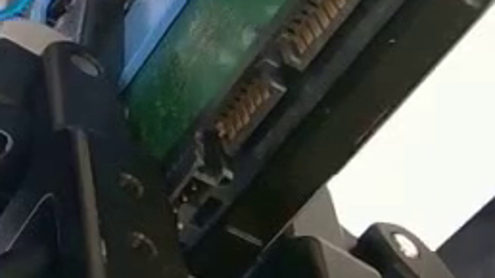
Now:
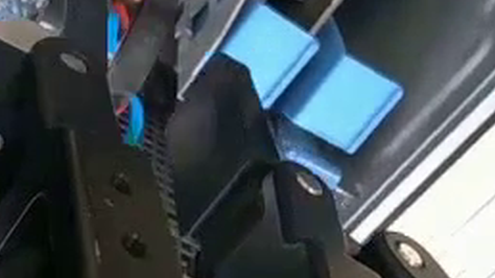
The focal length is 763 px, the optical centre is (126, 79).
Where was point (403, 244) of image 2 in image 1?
on the gripper
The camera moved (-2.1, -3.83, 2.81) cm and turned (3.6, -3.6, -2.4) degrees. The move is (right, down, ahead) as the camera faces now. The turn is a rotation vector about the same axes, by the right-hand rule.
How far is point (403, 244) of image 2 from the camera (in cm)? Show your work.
In image 1: it moves with the camera, so can't triangulate
Depth ≈ 11.9 cm
